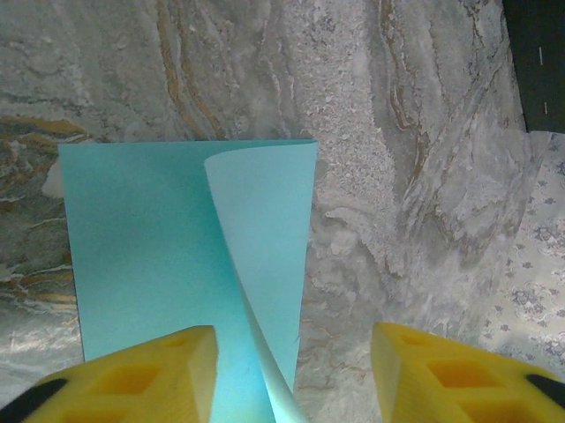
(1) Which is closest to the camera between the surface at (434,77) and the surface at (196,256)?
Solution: surface at (196,256)
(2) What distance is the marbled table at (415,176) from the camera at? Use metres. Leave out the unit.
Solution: 0.23
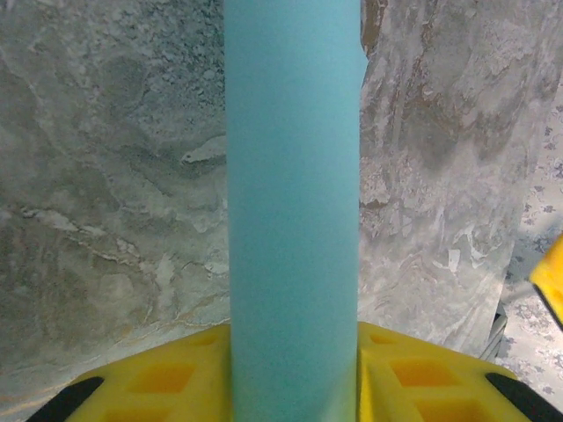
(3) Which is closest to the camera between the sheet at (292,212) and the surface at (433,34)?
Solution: sheet at (292,212)
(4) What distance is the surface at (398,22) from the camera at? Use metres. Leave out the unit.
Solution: 0.15
